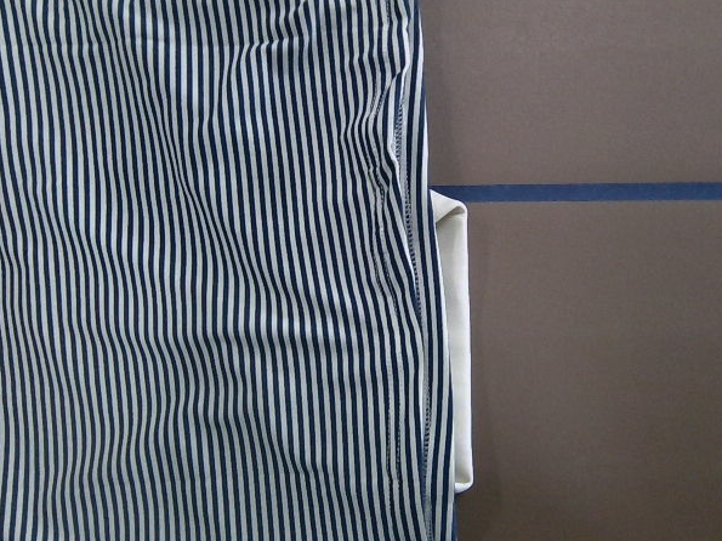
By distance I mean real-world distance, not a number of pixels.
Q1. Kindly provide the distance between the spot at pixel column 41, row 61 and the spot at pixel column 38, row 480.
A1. 25.1 cm.

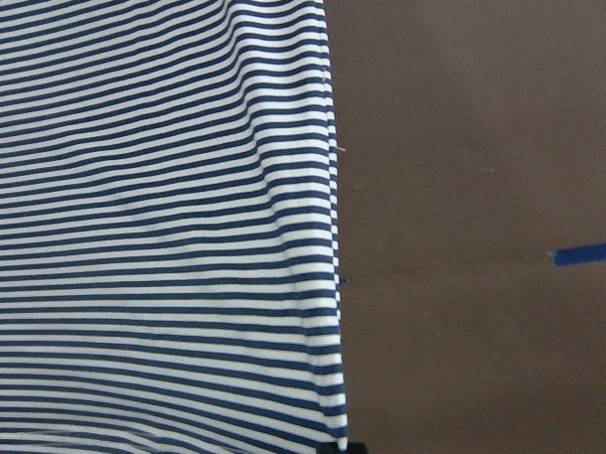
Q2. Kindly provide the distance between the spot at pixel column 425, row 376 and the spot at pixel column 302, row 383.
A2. 12.6 cm.

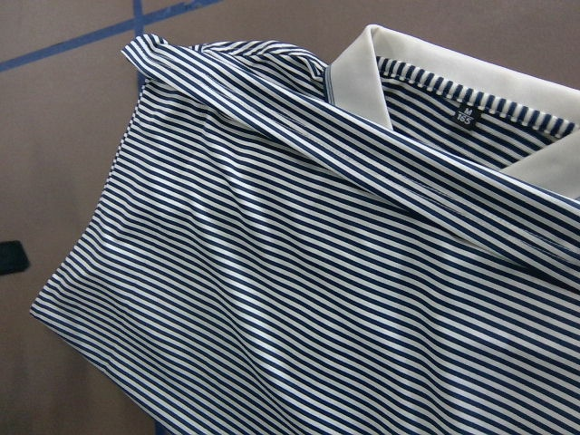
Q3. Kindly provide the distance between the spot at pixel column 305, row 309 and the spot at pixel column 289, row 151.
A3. 11.5 cm.

